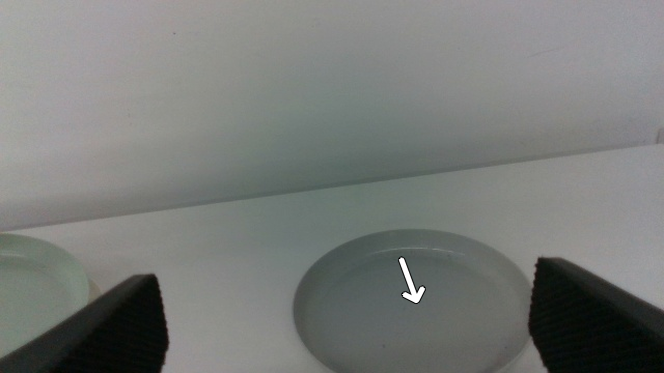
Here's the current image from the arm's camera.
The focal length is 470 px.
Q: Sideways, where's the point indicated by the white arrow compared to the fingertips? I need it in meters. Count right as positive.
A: 0.067
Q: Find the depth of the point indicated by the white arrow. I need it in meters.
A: 0.402
